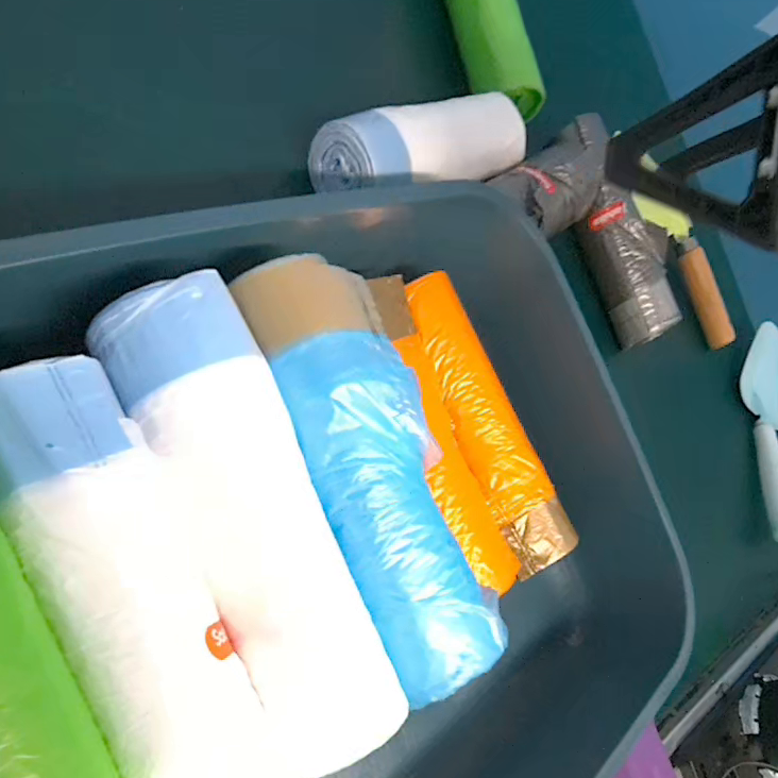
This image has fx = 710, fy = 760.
> Could you tell me whether the white roll @ (x=170, y=339) would fit into a gap 60 millimetres wide? Yes or no?
Yes
> The white roll @ (x=170, y=339) — how long is it?
143 millimetres
